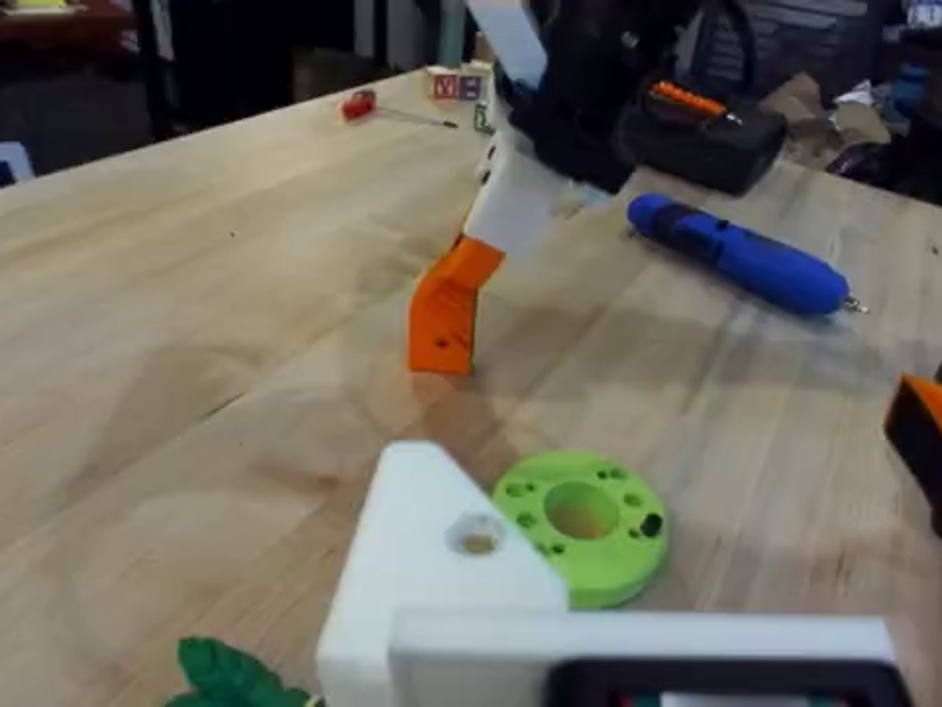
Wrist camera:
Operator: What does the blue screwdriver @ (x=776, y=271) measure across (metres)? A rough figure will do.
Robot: 0.05
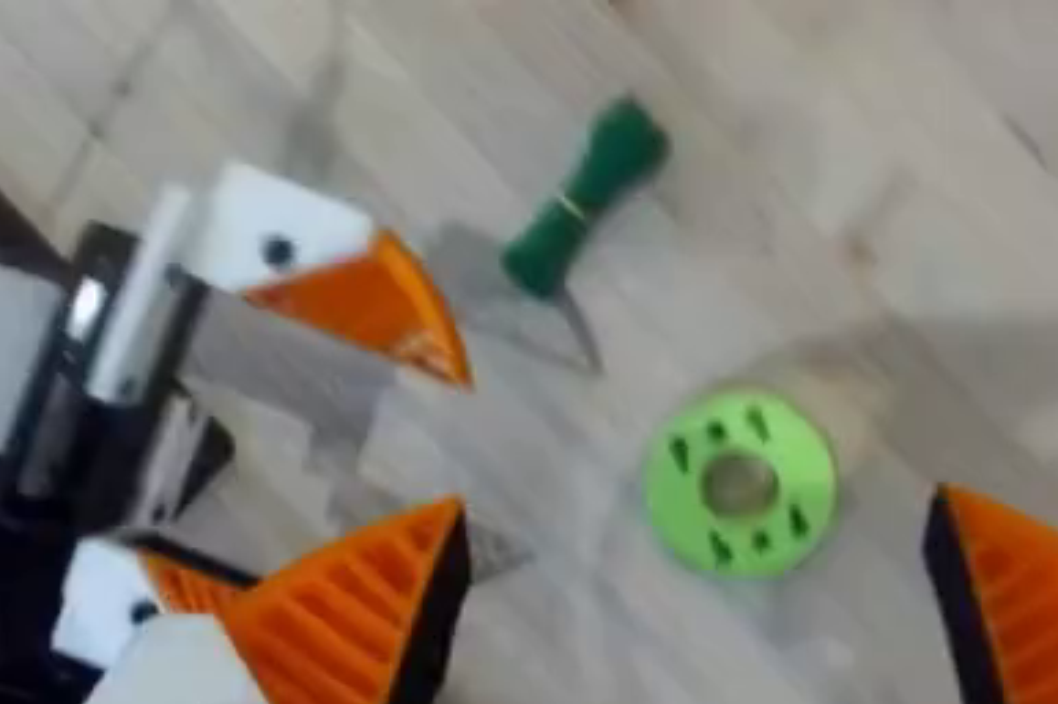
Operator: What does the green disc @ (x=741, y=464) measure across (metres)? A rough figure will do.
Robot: 0.09
